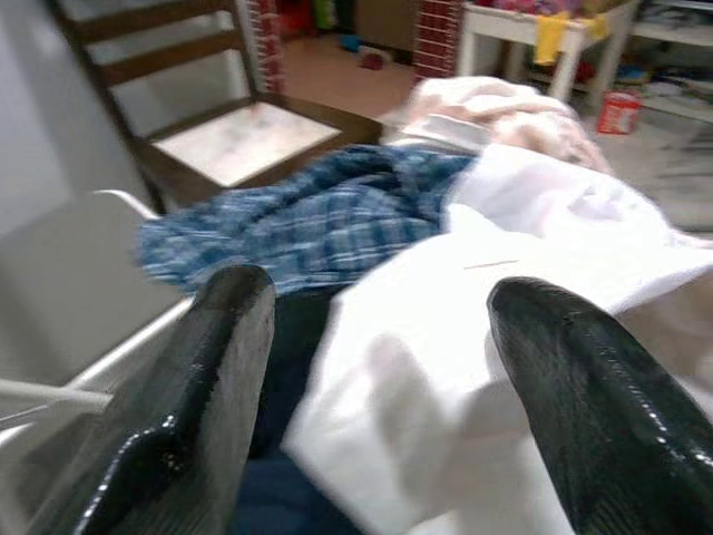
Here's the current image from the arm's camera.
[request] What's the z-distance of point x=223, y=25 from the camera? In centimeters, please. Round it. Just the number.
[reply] 108
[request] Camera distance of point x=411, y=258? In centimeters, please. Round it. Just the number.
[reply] 18
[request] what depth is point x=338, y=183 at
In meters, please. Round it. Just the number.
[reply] 0.29
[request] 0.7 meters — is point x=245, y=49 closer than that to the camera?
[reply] no
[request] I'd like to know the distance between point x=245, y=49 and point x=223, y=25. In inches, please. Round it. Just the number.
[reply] 3
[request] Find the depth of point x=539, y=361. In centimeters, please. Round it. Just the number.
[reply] 8
